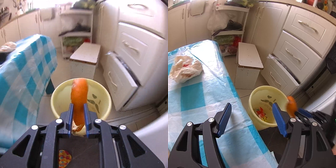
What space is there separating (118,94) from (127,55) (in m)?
0.23

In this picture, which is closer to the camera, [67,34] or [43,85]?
[43,85]

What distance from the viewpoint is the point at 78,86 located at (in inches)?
5.21

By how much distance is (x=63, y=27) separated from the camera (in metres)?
0.65

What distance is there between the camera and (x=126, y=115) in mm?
494

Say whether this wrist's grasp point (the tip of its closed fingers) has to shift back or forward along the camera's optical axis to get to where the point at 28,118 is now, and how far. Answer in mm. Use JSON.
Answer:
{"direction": "forward", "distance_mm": 60}

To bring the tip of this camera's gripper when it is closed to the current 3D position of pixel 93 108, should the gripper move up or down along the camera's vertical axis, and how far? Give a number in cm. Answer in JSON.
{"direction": "down", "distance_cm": 8.9}

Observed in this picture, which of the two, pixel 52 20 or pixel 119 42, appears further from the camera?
pixel 52 20

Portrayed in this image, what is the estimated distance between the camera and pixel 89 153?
1.058ft

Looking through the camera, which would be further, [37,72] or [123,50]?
[123,50]

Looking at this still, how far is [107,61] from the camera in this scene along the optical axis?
54.1 cm

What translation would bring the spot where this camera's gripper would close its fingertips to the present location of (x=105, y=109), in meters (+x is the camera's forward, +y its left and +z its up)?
(0.179, -0.096, -0.062)

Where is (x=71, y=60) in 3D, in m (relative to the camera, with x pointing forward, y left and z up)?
(0.464, 0.074, 0.145)

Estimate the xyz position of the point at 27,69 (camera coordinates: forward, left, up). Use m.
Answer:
(0.204, 0.178, 0.047)

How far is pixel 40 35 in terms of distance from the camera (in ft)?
0.96

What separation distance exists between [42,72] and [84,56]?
0.28 meters

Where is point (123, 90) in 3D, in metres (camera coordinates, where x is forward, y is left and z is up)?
(0.371, -0.201, -0.029)

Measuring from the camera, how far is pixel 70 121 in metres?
0.08

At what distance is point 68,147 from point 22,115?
13.24 inches

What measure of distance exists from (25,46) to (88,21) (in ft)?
3.13

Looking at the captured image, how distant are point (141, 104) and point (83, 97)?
441mm

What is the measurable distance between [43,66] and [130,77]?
0.41m

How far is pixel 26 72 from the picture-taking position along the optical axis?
7.68 inches

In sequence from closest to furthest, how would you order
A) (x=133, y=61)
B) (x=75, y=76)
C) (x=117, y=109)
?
(x=133, y=61) < (x=117, y=109) < (x=75, y=76)

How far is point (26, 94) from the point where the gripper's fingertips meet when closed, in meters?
0.18

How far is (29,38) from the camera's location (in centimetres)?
27.7

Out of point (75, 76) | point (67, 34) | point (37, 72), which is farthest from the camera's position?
point (67, 34)
